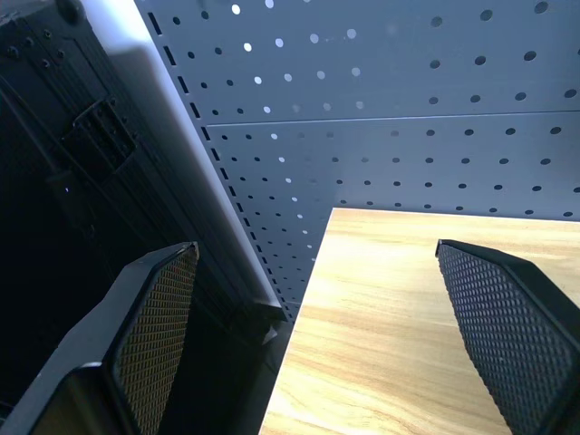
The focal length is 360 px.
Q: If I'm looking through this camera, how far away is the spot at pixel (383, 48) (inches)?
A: The image puts the spot at pixel (383, 48) at a depth of 9.7 inches.
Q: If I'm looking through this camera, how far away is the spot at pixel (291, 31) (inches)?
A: The image puts the spot at pixel (291, 31) at a depth of 10.1 inches.
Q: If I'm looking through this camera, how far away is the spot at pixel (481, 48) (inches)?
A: The image puts the spot at pixel (481, 48) at a depth of 9.1 inches.
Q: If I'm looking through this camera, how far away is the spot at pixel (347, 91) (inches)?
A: The image puts the spot at pixel (347, 91) at a depth of 11.0 inches.
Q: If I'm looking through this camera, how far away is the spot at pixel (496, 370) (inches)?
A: The image puts the spot at pixel (496, 370) at a depth of 3.0 inches.
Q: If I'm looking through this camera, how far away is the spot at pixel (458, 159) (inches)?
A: The image puts the spot at pixel (458, 159) at a depth of 11.8 inches.
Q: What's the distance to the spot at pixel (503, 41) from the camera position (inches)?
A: The spot at pixel (503, 41) appears at a camera distance of 8.8 inches.
